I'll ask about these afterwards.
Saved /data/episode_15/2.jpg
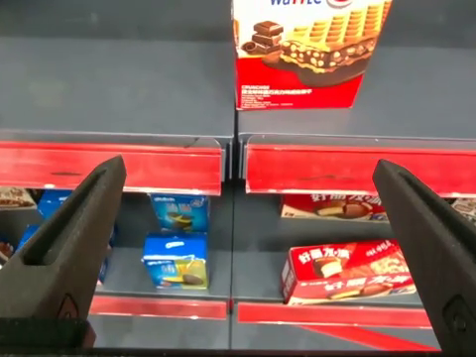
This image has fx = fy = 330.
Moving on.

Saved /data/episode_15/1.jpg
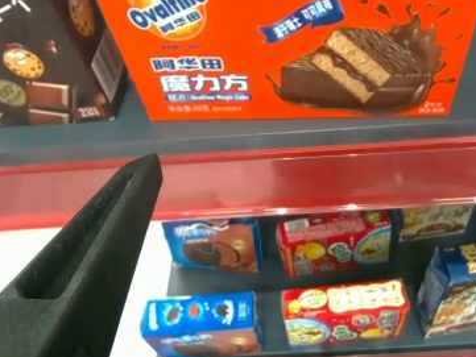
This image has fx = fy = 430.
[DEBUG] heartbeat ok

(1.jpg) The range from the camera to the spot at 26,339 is 7.5 centimetres.
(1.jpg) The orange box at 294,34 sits 19.5 centimetres from the camera.
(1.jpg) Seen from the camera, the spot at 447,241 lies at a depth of 56.5 centimetres.
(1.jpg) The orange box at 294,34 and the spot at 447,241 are 48.2 centimetres apart.
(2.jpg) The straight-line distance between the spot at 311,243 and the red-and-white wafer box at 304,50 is 47.9 centimetres.
